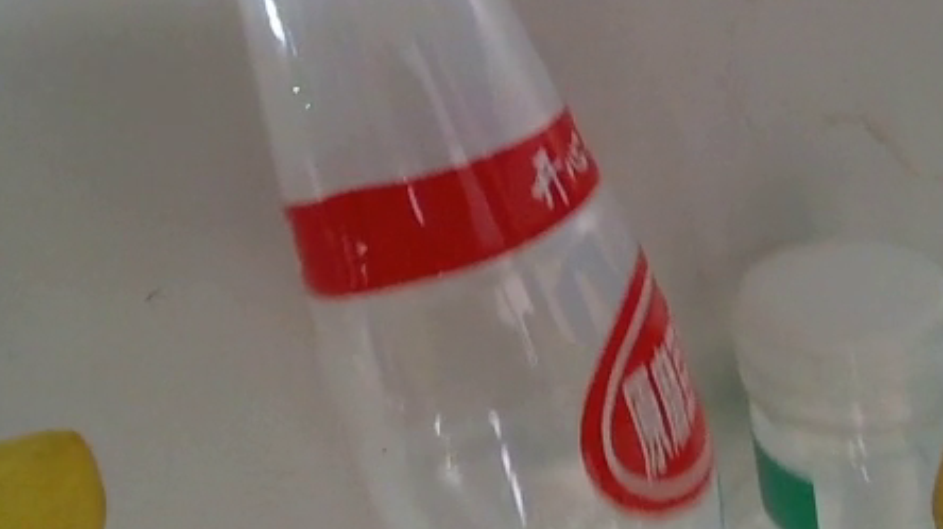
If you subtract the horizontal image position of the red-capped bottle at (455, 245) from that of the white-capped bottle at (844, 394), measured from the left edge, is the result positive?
Yes
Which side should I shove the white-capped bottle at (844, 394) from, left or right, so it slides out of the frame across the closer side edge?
Left
